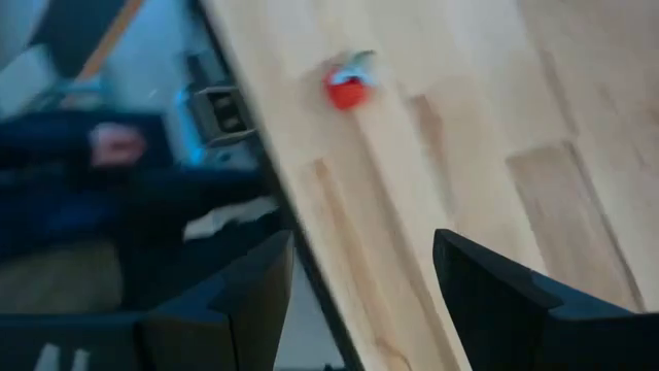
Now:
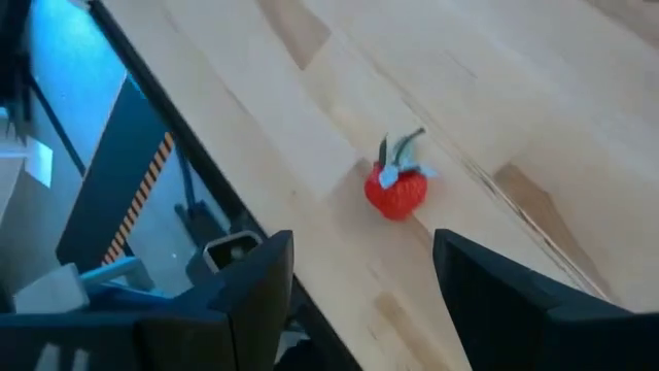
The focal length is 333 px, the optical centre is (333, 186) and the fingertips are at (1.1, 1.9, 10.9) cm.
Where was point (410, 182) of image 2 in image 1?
[352, 86]
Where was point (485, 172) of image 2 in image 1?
[408, 94]
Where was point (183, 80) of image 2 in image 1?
out of view
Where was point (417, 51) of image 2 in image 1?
out of view
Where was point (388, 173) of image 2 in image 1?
[341, 75]
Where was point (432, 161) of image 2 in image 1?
[377, 75]
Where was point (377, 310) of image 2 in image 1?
[312, 167]
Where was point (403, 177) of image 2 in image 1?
[348, 81]
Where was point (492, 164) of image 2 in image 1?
[413, 91]
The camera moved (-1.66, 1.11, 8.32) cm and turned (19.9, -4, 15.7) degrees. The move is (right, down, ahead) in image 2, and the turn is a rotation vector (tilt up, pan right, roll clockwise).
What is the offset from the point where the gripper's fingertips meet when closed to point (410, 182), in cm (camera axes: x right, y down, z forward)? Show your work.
Same point in image 1: (352, 86)
Lens distortion: small
Corrected for the turn = (352, 86) rotated by (-19.9, 4, -15.7) degrees = (363, 199)
Shift in x = 363 − 410 = -47 px
Pixels from centre = 363 − 333 = 30 px
Depth = (focal length × move right − pixels from centre × move ahead) / shift = (333 × (-1.66) − 30 × 8.32) / (-47) = (-552.78 − 249.6) / (-47) = -802.38 / (-47) = 17.1 cm
Right of the camera = (x − centre x) × depth / focal length = (410 − 333) × 17.1 / 333 = 4.0 cm
Down from the camera = (y − centre y) × depth / focal length = (182 − 186) × 17.1 / 333 = -0.2 cm
From the fingertips = (right, down, depth) − fingertips = (4.0, -0.2, 17.1) − (1.1, 1.9, 10.9) = (2.9, -2.1, 6.2) cm
Is that point where the fingertips would close? no
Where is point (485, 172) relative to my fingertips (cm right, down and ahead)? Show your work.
Same point in image 1: (408, 94)
Lens distortion: small
Corrected for the turn = (408, 94) rotated by (-19.9, 4, -15.7) degrees = (417, 191)
Shift in x = 417 − 485 = -68 px
Pixels from centre = 417 − 333 = 84 px
Depth = (focal length × move right − pixels from centre × move ahead) / shift = (333 × (-1.66) − 84 × 8.32) / (-68) = (-552.78 − 698.88) / (-68) = -1251.66 / (-68) = 18.4 cm
Right of the camera = (x − centre x) × depth / focal length = (485 − 333) × 18.4 / 333 = 8.4 cm
Down from the camera = (y − centre y) × depth / focal length = (172 − 186) × 18.4 / 333 = -0.8 cm
From the fingertips = (right, down, depth) − fingertips = (8.4, -0.8, 18.4) − (1.1, 1.9, 10.9) = (7.3, -2.7, 7.5) cm
Is that point where the fingertips would close? no
